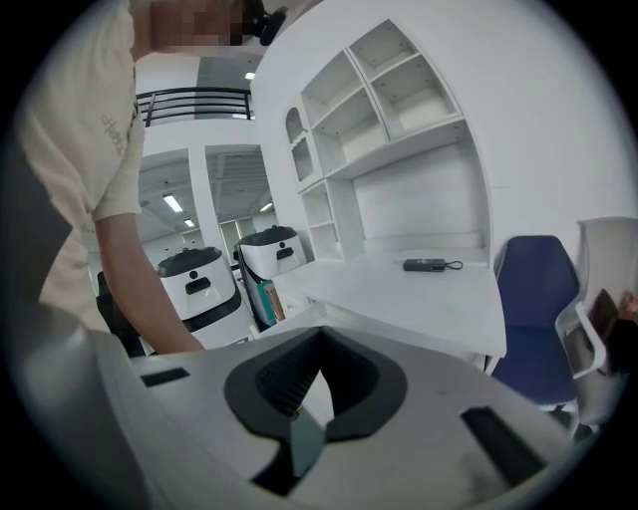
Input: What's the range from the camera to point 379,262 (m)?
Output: 0.740
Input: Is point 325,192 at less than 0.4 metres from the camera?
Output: no
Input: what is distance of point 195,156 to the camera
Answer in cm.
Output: 132.7
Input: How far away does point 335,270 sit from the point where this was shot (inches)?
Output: 31.4
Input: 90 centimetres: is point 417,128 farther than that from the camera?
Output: no
